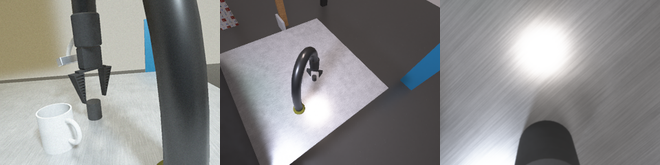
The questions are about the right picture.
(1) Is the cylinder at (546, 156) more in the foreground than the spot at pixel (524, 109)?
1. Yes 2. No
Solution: 1
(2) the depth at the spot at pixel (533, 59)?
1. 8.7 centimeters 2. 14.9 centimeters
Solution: 2
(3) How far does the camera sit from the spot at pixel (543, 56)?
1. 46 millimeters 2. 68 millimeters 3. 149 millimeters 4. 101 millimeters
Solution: 3
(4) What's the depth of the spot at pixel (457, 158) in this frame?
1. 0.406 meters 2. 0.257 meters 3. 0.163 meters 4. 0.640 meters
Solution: 3
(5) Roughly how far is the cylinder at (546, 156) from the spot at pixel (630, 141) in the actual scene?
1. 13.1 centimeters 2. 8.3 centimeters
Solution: 2
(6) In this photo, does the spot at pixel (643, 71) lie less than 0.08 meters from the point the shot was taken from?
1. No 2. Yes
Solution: 1
